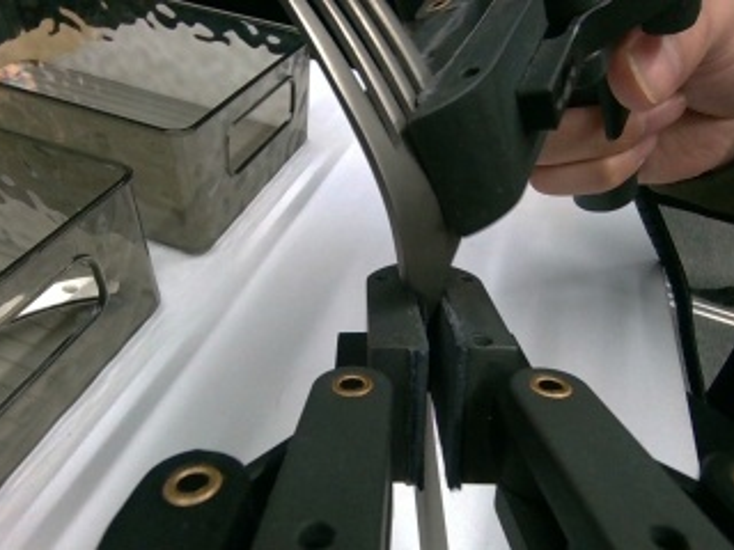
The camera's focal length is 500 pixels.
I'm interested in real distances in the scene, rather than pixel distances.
* **the spot at (313,79) / the spot at (471,441) distance:** 420 millimeters
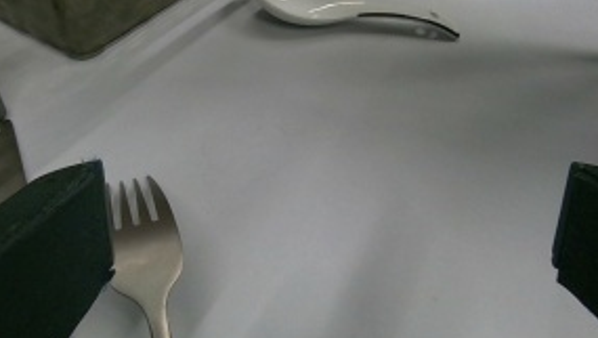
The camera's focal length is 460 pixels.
* **the spot at (244,292) / the spot at (288,74) distance:** 124 millimeters
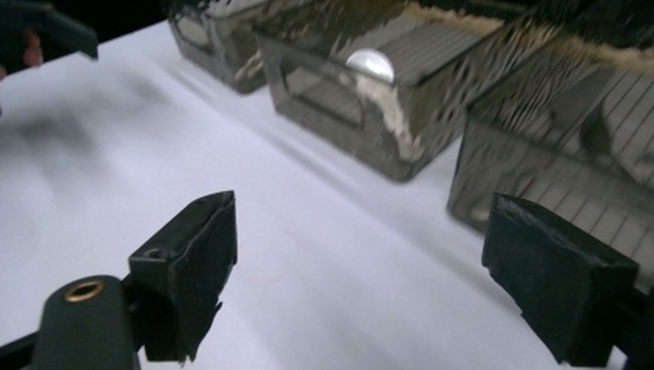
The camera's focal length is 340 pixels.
* **the spot at (428,248) / the spot at (40,279) distance:** 240 millimeters
